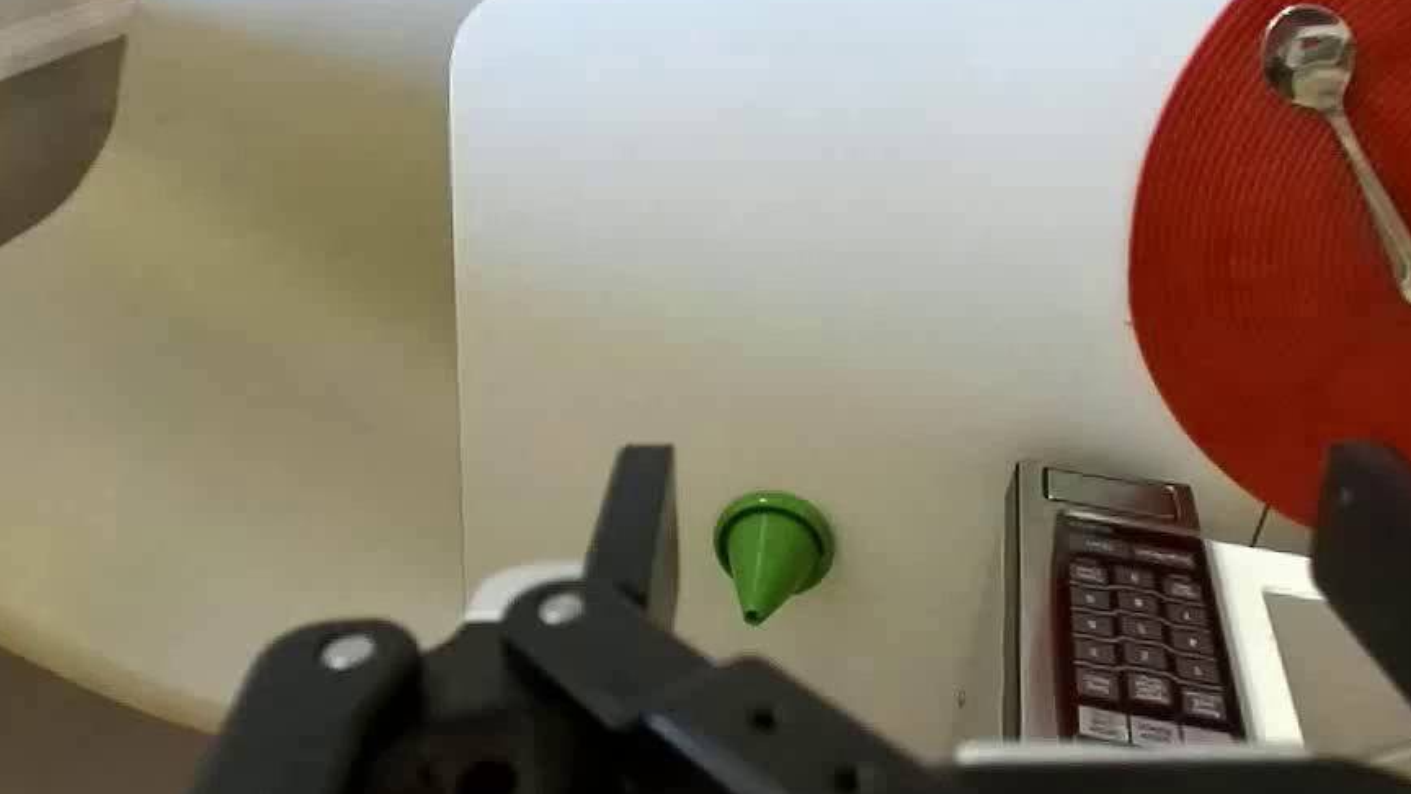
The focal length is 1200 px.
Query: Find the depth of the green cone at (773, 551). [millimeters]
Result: 671 millimeters.
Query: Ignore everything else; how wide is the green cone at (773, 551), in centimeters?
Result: 6.6 centimeters.
